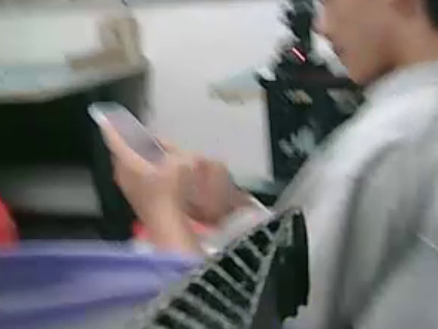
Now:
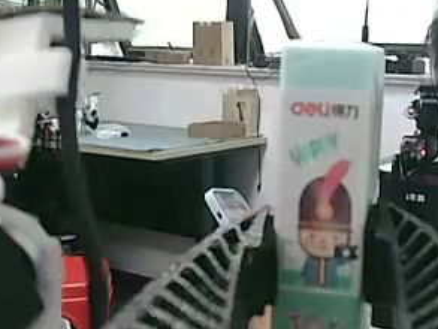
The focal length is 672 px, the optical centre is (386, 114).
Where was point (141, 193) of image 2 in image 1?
[29, 134]
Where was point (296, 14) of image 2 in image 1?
out of view
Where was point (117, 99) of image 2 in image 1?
out of view
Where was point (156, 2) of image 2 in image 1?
out of view
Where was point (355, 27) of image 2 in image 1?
out of view
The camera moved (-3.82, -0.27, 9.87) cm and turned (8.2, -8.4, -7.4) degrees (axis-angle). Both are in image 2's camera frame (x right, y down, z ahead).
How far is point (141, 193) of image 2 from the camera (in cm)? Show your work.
Match in image 1: (29, 134)
Lens distortion: small
Corrected for the turn = (29, 134) rotated by (-8.2, 8.4, 7.4) degrees = (139, 189)
Disparity in y = 189 - 193 = -4 px, too small to triangulate
Depth by eye ≈ 267.9 cm
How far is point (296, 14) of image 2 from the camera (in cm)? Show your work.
Match in image 1: out of view, so can't triangulate
Depth by eye ≈ 250.5 cm
